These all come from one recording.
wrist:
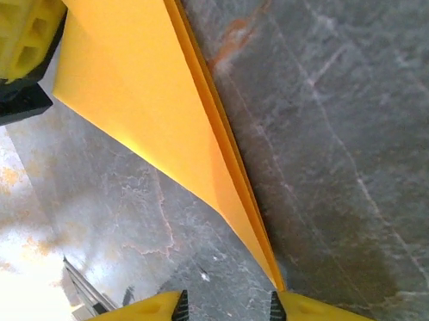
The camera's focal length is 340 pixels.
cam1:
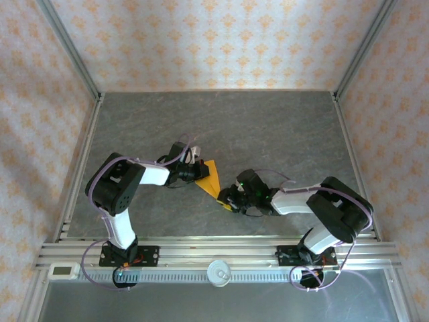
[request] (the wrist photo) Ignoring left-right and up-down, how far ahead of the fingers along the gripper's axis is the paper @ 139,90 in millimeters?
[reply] About 40 mm, forward only.
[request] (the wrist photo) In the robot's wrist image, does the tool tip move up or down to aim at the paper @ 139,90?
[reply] Shift up, then it points at the paper @ 139,90.
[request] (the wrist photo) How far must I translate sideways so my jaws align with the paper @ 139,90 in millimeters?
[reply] That's 29 mm to the left.
